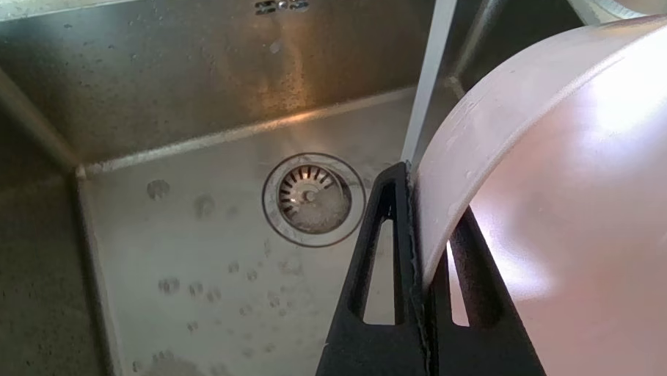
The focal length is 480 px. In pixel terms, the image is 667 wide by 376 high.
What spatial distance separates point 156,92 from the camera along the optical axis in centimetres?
46.5

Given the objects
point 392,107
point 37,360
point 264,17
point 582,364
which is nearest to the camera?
point 582,364

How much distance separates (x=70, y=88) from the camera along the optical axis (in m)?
0.43

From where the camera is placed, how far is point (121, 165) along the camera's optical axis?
0.53 m

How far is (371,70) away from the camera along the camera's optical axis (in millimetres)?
544

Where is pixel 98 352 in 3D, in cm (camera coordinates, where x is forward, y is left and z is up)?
(43.8, 21.1, -14.8)

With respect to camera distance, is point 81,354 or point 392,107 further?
point 392,107

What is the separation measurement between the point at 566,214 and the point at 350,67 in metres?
0.38

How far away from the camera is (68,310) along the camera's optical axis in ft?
1.34

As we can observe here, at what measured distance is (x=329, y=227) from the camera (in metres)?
0.53

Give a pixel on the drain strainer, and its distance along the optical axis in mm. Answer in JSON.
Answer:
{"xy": [313, 200], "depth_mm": 538}

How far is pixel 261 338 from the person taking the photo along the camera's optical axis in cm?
47.5

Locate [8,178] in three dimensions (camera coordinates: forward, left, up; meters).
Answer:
(0.374, 0.244, 0.007)

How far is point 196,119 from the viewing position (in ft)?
1.70

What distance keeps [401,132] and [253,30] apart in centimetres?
22.0

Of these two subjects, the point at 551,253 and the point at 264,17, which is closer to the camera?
the point at 551,253

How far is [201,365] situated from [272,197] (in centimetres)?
18.5

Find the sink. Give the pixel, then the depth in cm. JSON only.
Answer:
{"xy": [25, 175], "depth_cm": 40.8}

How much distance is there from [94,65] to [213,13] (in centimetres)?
10.9
